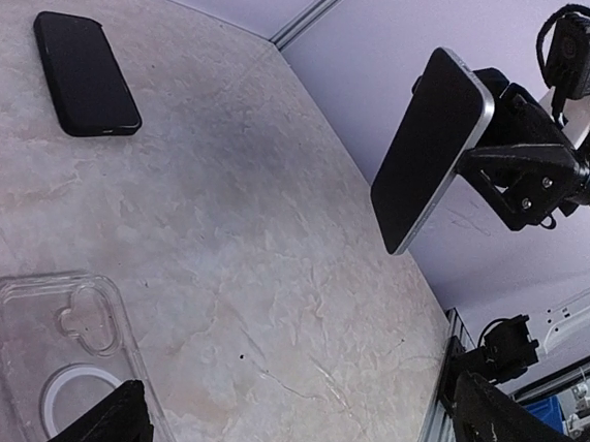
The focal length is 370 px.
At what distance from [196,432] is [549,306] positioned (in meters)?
0.74

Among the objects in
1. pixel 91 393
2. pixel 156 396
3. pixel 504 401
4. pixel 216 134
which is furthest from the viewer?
pixel 216 134

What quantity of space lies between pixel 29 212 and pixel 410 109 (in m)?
0.26

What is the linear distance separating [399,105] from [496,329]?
48.0cm

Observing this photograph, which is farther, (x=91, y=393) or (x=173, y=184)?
(x=173, y=184)

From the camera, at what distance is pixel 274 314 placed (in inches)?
12.10

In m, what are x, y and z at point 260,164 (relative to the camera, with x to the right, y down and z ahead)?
(-0.040, -0.066, 0.423)

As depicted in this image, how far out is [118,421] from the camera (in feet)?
0.25

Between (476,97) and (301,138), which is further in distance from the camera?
(301,138)

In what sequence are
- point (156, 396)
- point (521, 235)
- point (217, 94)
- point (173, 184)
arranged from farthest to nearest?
point (521, 235), point (217, 94), point (173, 184), point (156, 396)

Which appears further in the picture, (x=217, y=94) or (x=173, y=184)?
(x=217, y=94)

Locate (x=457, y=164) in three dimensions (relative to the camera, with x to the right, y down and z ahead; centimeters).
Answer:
(9.1, -3.2, 19.0)

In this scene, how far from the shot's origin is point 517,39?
0.57 meters

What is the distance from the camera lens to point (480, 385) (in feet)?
0.27

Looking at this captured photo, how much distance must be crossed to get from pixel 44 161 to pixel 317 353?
276 mm

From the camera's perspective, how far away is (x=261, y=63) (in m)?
0.62

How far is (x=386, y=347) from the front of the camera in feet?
1.39

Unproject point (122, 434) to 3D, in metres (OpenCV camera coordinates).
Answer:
(-0.046, 0.057, 0.078)

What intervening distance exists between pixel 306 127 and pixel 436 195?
42.1cm

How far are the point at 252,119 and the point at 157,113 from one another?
6.60 inches

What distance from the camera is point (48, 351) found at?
152 mm

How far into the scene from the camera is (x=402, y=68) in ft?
2.30

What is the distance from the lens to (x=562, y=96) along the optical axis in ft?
0.62
